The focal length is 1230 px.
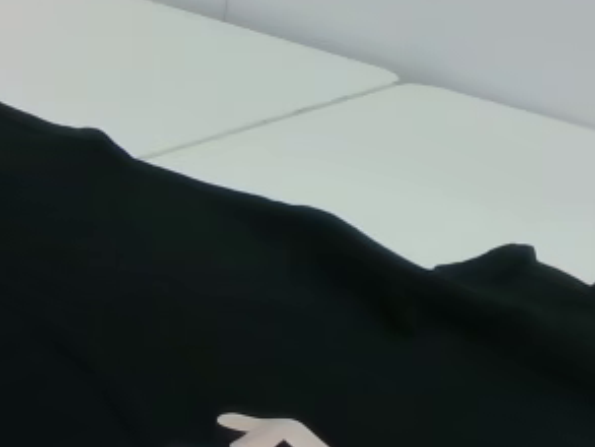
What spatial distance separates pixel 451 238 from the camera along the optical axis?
63.4 cm

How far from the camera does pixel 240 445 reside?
39.9 cm

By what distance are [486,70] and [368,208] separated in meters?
0.307

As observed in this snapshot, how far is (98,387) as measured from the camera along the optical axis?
41.7 cm

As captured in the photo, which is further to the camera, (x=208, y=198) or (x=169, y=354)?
(x=208, y=198)

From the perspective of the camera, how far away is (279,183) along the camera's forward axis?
66.7 centimetres

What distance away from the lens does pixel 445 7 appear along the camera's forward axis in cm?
93.1

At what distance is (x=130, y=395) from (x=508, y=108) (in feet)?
1.817

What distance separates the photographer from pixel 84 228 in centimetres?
54.6

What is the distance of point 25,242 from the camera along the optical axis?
0.520 meters

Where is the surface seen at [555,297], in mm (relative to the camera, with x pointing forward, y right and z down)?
(558, 113, 33)

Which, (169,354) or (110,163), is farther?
(110,163)

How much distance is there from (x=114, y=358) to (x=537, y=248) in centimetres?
27.6

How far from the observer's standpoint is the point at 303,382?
0.448 metres

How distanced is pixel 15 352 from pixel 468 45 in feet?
1.890

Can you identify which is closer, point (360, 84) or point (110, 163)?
point (110, 163)

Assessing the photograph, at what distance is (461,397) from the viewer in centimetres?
45.7

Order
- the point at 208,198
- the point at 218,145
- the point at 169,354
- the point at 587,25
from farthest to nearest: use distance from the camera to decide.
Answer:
1. the point at 587,25
2. the point at 218,145
3. the point at 208,198
4. the point at 169,354

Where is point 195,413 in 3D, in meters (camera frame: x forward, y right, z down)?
(0.414, -0.034, 0.064)

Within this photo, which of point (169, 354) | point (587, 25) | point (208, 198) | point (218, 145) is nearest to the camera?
point (169, 354)

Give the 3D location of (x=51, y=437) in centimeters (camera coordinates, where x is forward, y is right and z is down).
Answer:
(38.4, -7.7, 6.7)

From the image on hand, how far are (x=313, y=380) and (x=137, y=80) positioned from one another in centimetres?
40.9

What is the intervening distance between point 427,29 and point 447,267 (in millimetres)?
397
